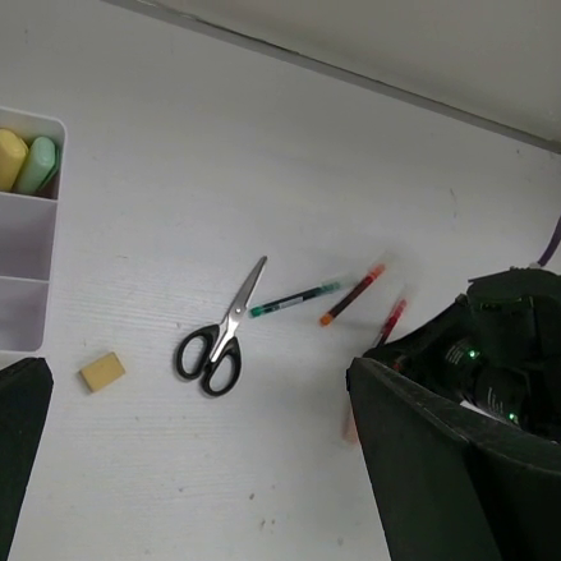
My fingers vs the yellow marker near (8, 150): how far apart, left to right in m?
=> Left by 0.130 m.
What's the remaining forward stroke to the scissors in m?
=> Around 0.196 m.
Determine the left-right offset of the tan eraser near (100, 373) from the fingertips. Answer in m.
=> Left by 0.093 m.
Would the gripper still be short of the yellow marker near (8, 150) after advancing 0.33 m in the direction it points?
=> No.
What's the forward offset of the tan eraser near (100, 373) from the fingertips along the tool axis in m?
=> Around 0.146 m.
